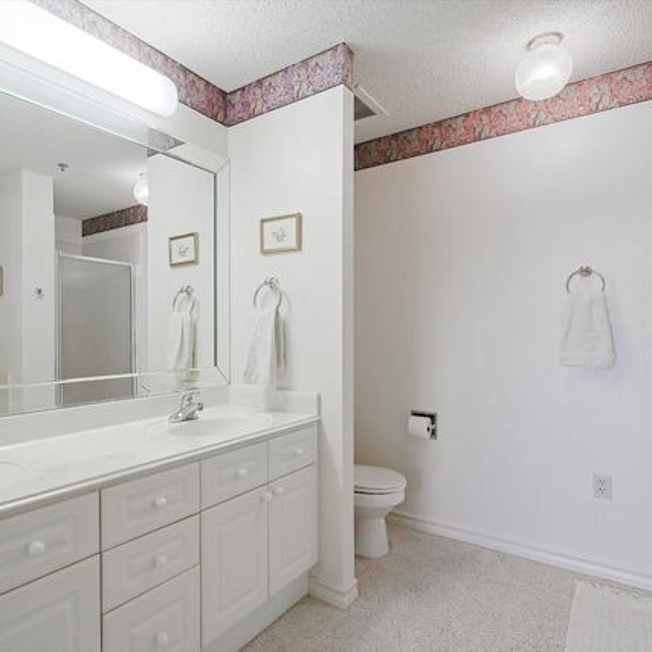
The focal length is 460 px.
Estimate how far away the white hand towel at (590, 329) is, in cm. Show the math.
Opposite edges: (587, 291), (587, 367)
Real size ≈ 36.1 cm
Size in pixels = 367 − 291 = 76 px
Depth = focal length × real size ÷ size in pixels = 460 × 36.1 ÷ 76 = 218.5 cm
